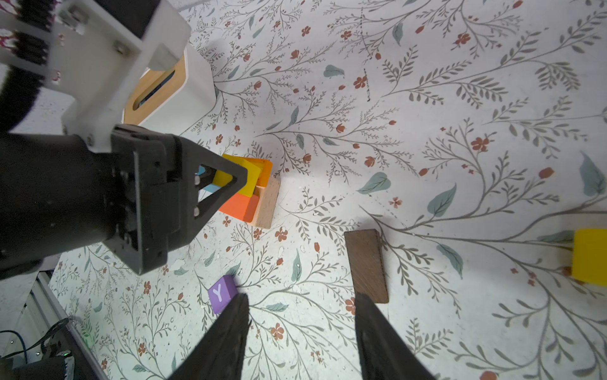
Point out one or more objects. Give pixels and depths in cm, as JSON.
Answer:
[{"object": "dark brown bar", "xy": [365, 265], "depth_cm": 19.4}]

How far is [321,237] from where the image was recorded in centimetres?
23.5

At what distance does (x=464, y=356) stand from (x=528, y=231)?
0.102 metres

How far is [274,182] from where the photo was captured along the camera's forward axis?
0.869ft

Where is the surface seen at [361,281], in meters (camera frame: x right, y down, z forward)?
(0.055, 0.084, 0.198)

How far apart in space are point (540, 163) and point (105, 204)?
0.982 feet

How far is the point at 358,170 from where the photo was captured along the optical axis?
236 mm

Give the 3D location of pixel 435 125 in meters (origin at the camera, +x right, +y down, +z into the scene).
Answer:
(0.134, -0.055, 0.213)

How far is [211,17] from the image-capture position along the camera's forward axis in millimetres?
481

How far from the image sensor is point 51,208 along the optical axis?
0.291ft

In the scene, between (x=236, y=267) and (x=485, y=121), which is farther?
(x=236, y=267)

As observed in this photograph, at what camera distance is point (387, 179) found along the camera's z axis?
0.220 meters

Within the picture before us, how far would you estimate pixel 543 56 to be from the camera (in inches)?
7.43

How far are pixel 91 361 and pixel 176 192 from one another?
1.487 feet

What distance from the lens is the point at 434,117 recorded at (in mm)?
216

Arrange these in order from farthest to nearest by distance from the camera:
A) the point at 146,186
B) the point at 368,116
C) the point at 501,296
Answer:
the point at 368,116 → the point at 501,296 → the point at 146,186

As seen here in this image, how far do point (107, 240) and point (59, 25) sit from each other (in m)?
0.099

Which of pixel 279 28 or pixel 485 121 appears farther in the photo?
pixel 279 28
